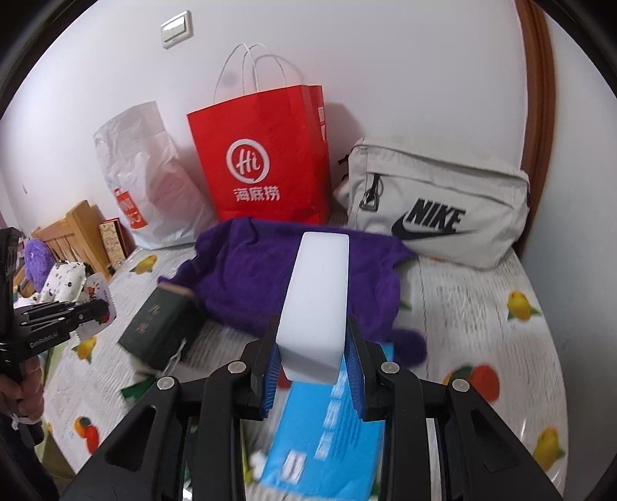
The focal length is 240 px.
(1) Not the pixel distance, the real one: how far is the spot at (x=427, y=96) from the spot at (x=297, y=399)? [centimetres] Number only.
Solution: 53.6
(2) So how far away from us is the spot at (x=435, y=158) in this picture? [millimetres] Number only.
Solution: 309
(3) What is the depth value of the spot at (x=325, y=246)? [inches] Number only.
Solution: 5.5
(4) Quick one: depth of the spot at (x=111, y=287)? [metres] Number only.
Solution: 0.405
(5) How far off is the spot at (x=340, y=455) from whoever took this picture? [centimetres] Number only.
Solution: 13.7
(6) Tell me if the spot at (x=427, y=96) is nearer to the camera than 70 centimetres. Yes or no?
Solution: Yes
